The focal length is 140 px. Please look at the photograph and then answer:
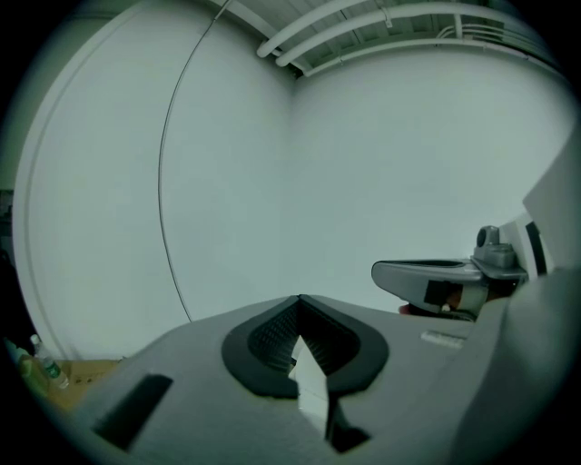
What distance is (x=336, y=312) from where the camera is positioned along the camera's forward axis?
0.076 m

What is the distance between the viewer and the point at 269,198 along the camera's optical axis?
88.9 cm

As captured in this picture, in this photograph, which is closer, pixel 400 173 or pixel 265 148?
pixel 400 173

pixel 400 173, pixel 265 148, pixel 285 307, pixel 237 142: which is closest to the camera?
pixel 285 307

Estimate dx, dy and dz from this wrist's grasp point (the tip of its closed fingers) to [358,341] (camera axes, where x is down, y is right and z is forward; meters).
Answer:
(-0.002, 0.022, -0.059)

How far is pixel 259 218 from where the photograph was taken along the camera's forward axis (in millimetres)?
841

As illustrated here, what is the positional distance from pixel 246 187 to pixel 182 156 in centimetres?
37.1

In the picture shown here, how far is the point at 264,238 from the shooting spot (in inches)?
34.98

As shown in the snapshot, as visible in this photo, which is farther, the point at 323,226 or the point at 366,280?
the point at 323,226

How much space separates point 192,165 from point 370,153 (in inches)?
34.91

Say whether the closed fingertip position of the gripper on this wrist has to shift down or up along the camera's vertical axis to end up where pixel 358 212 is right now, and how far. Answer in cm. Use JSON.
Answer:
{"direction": "up", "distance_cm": 15.0}

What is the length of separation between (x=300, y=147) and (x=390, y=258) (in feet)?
2.970

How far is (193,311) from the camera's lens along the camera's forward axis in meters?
0.558

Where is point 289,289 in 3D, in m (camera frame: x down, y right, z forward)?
(0.417, -0.028, 0.946)

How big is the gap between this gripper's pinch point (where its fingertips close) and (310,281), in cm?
78.6

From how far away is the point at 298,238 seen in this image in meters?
0.902

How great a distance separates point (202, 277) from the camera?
601 mm

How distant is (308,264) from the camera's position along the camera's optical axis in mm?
852

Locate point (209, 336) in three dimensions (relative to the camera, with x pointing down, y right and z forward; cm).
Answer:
(5.2, -4.1, 5.1)

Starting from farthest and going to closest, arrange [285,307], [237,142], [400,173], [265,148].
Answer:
[265,148] → [237,142] → [400,173] → [285,307]

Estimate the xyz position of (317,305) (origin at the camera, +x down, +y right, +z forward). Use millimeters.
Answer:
(52, 17, 88)

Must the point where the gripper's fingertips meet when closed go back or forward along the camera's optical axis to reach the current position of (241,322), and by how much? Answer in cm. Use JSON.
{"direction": "back", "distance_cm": 4.3}

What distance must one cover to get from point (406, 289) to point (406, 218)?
0.612 metres

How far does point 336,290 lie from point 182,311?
2.723ft

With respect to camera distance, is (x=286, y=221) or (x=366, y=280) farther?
(x=286, y=221)

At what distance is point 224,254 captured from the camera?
68.8 cm

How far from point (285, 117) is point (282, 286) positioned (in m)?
1.330
